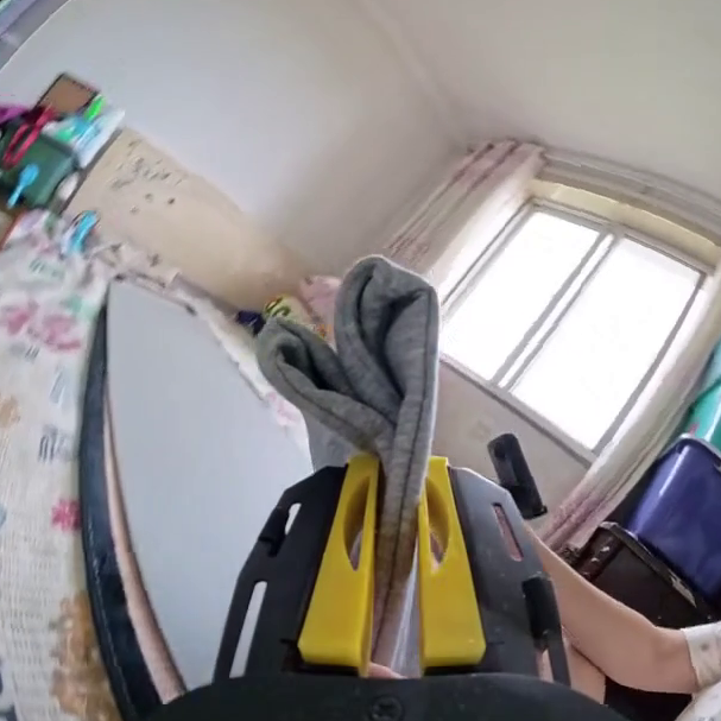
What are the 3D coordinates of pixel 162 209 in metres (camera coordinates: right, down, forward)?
(-1.159, -0.946, 1.743)

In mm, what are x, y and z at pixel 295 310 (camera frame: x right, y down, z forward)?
(-386, -302, 1991)

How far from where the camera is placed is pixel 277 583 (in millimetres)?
65

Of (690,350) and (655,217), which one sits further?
(655,217)

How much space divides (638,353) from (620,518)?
1.095 m

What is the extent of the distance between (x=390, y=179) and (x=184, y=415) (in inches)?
100.79

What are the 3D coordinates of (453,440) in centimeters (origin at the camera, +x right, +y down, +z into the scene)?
(49.5, 41.5, 169.9)

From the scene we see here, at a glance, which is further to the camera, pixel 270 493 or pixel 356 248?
pixel 356 248

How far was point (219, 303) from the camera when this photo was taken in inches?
82.33

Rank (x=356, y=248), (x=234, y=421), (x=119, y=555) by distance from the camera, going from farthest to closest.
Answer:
(x=356, y=248)
(x=234, y=421)
(x=119, y=555)

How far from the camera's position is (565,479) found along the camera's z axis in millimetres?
1266

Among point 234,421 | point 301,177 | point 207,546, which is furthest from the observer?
point 301,177

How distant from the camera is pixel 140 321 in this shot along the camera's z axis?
2.989ft

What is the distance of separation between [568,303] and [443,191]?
4.138 feet

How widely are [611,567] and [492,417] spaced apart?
104.5 cm

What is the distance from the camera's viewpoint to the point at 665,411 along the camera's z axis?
0.997 m

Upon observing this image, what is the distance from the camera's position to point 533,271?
6.938 feet

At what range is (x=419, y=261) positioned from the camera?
228.5 centimetres

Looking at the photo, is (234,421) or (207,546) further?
(234,421)

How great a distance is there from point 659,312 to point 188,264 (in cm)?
285.3

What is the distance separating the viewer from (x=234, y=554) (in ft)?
1.125

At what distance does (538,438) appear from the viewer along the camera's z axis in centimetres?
143.3

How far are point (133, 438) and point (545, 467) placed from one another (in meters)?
1.570
